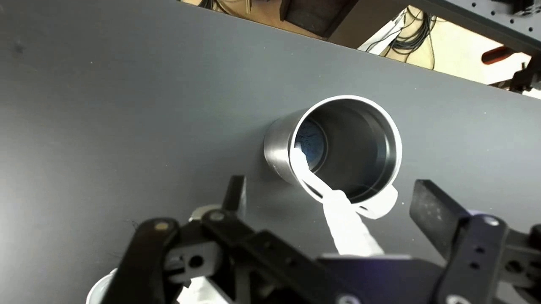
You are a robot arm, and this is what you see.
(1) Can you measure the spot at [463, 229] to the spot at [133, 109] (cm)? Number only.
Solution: 43.2
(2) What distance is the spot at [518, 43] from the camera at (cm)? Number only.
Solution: 45.2
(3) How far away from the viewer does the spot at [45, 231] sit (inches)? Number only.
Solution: 17.3
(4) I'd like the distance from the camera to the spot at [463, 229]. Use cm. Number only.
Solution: 10.8
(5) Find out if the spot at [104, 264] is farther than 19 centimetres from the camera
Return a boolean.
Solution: true
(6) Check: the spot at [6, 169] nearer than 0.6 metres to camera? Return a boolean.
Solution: true
